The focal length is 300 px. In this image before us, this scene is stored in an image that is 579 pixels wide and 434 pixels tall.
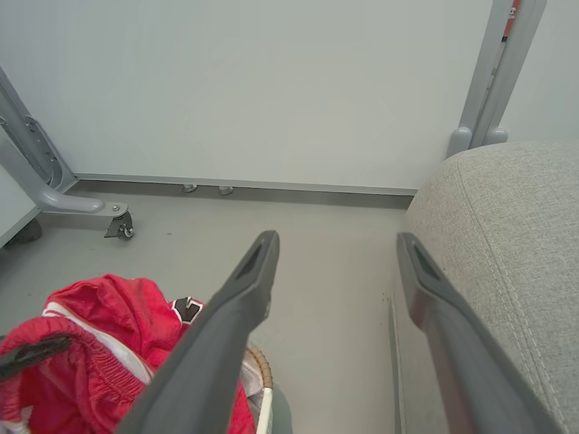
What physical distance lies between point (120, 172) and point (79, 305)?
633 mm

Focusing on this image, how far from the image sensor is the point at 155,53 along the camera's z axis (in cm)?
57.7

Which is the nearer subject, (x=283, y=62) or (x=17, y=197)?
(x=283, y=62)

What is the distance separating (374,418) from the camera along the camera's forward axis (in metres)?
0.41

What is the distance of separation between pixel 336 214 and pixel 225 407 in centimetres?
69.4

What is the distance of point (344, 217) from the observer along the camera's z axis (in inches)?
28.97

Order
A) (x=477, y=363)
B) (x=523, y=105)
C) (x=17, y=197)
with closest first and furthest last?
(x=477, y=363)
(x=523, y=105)
(x=17, y=197)

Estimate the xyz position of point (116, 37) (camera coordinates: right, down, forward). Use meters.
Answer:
(-0.319, -0.333, 0.568)

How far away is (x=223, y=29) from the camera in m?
0.52

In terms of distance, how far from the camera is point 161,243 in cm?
72.7

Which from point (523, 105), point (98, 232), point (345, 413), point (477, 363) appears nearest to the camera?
point (477, 363)

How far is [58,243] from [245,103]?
0.58 m

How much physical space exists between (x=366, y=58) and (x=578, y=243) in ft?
1.46

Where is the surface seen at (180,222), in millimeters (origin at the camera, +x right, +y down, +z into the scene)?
(-273, 13, 781)

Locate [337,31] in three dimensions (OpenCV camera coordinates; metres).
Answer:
(0.081, -0.315, 0.486)

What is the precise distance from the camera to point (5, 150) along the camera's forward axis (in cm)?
64.2

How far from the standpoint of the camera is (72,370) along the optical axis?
230mm

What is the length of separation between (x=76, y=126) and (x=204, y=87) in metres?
0.35

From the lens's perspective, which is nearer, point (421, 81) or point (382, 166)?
point (421, 81)

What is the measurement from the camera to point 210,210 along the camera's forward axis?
0.81 meters

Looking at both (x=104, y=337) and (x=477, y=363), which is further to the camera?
(x=104, y=337)

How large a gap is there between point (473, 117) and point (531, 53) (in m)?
0.13

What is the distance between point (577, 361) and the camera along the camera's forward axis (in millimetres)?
141
